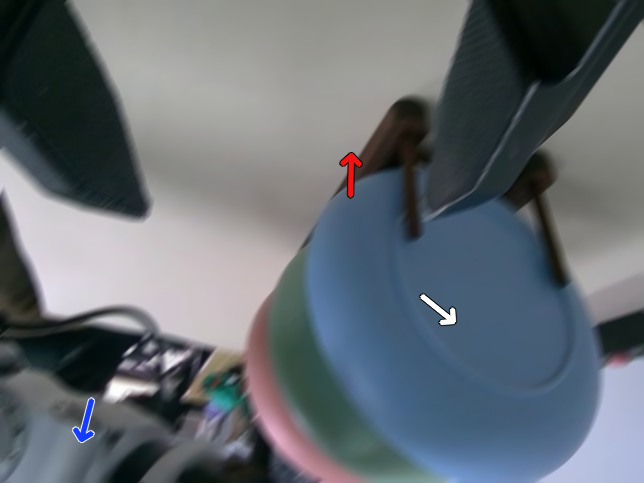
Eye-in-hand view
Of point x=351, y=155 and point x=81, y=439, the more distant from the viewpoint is point x=351, y=155.
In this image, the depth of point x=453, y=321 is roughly 18.7 cm.
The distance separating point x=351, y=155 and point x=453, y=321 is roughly 14.7 cm.
